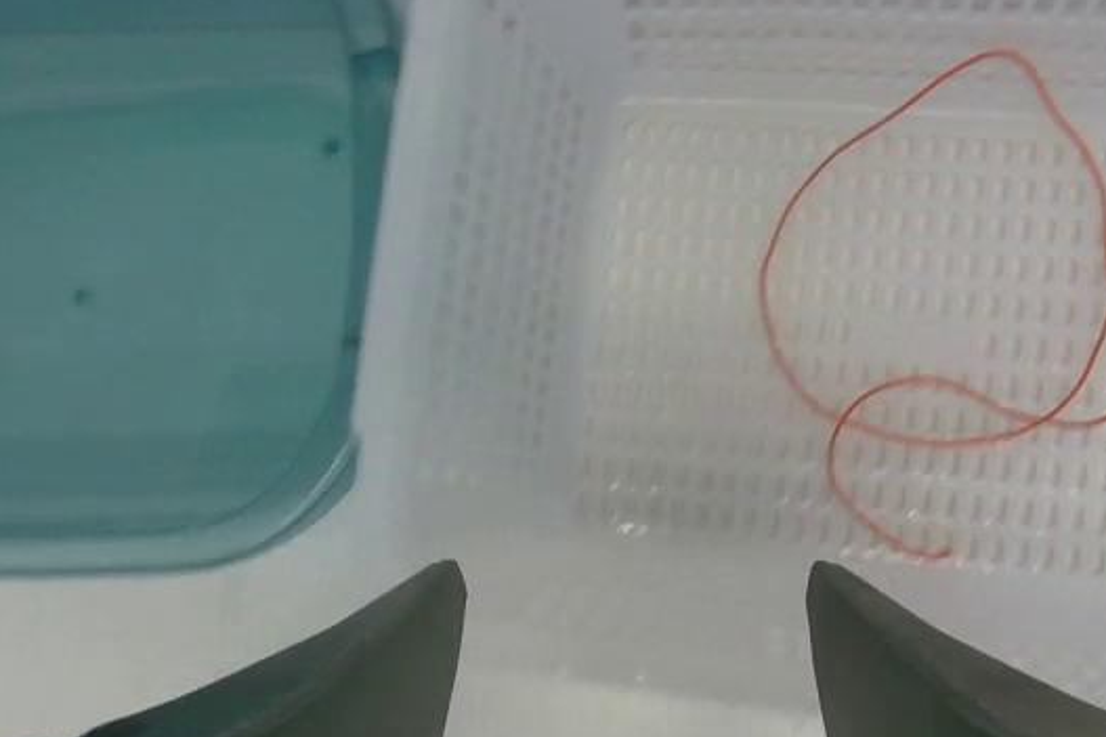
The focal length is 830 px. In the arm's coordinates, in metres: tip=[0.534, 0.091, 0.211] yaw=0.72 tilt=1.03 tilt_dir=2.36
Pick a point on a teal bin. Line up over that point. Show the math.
Teal bin: pixel (175, 145)
Going straight down, the gripper lands at: (698, 593)
Gap right in the image ≈ -0.254 m
Gap up in the image ≈ 0.218 m
Image right, in the arm's axes = (cos(yaw), sin(yaw)) = (cos(0.72), sin(0.72)) = (0.752, 0.659)
Image up, in the arm's axes = (-sin(yaw), cos(yaw)) = (-0.659, 0.752)
Move = gap right × image right + gap up × image up = -0.254 × (0.752, 0.659) + 0.218 × (-0.659, 0.752) = (-0.335, -0.003) m
Goal = tip + move = (0.534, 0.091) + (-0.335, -0.003) = (0.199, 0.088) m
Length of the move = √((-0.335)² + (-0.003)²) = 0.335 m
Lined up to begin with (within 0.02 m)? 0.335 ≥ 0.02, so no
